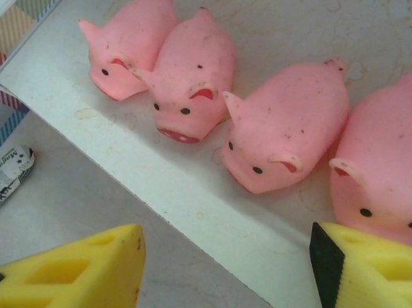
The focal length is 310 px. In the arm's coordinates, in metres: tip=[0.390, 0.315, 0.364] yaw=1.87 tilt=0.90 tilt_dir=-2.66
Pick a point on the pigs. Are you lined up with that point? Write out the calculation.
Pigs: at (288, 131)
Spot straight below the gripper: (235, 241)
Offset right in the image: about 0.021 m
Offset up in the image: about 0.028 m
Image right, in the arm's axes = (cos(yaw), sin(yaw)) = (cos(1.87), sin(1.87)) = (-0.295, 0.956)
Image up, in the arm's axes = (-sin(yaw), cos(yaw)) = (-0.956, -0.295)
Move = offset right * image right + offset up * image up = 0.021 * (-0.295, 0.956) + 0.028 * (-0.956, -0.295) = (-0.033, 0.012) m
Goal = tip + move = (0.390, 0.315) + (-0.033, 0.012) = (0.357, 0.327) m
Length of the move = sqrt((-0.033)^2 + 0.012^2) = 0.035 m
Lined up (within 0.02 m)? 0.035 >= 0.02, so no
